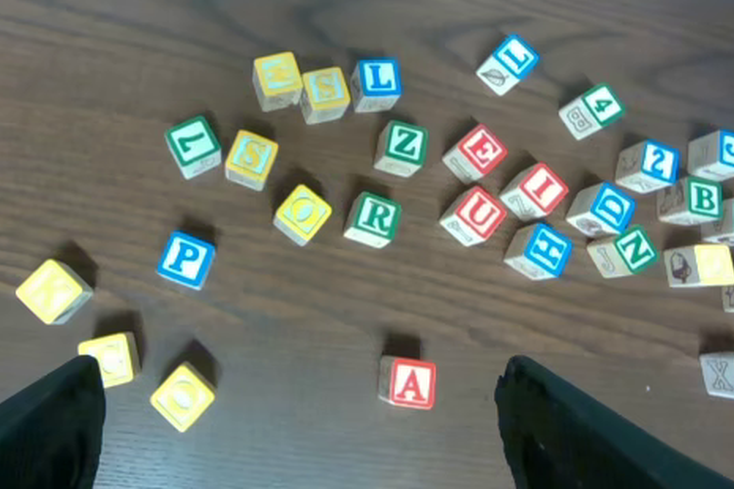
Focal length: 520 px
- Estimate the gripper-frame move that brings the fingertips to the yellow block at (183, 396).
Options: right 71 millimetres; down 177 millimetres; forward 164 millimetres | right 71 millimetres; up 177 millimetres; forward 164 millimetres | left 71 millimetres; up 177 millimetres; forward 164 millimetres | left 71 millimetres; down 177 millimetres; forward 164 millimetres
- left 71 millimetres; down 177 millimetres; forward 164 millimetres
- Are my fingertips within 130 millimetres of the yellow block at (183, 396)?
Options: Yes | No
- No
